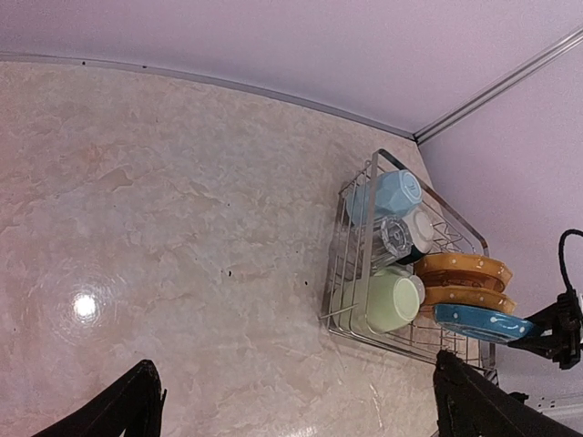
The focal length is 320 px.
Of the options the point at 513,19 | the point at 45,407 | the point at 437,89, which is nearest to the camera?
the point at 45,407

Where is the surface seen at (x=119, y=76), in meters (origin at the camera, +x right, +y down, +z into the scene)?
(-0.258, -0.213, 0.402)

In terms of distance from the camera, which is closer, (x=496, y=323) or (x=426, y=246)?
(x=496, y=323)

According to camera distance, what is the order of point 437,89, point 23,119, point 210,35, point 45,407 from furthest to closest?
point 437,89 → point 210,35 → point 23,119 → point 45,407

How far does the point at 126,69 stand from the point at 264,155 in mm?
272

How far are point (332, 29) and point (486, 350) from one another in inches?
33.84

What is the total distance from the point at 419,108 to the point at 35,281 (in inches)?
35.36

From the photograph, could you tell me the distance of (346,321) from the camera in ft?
1.28

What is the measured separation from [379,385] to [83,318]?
1.456 ft

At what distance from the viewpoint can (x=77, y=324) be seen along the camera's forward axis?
0.27m

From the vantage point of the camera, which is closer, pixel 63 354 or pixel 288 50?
pixel 63 354

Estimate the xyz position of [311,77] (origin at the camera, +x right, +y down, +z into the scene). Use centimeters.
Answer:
(3.9, -28.4, 60.5)

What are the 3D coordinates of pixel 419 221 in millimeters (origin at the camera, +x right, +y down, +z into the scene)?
(225, 4, 541)

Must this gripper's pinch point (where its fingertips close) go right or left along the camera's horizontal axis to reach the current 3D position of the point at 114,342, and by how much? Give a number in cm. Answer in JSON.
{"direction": "left", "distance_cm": 19.1}

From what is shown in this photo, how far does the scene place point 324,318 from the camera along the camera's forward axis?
1.481ft

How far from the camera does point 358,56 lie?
0.57 m

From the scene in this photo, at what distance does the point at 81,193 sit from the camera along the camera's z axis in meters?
0.32

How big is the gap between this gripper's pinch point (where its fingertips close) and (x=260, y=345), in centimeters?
31.5

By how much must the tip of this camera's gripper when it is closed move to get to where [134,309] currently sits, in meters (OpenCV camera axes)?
(-0.175, 0.049, 0.221)

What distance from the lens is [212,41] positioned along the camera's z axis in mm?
457

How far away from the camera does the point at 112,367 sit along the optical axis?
0.28 metres

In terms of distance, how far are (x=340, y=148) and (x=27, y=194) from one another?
1.798ft

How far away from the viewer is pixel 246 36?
466mm

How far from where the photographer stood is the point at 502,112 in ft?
2.37

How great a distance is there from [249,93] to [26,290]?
0.47m

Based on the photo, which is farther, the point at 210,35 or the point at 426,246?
the point at 426,246

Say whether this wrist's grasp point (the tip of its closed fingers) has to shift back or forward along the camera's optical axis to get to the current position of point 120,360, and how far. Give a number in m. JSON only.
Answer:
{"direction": "forward", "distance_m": 0.191}
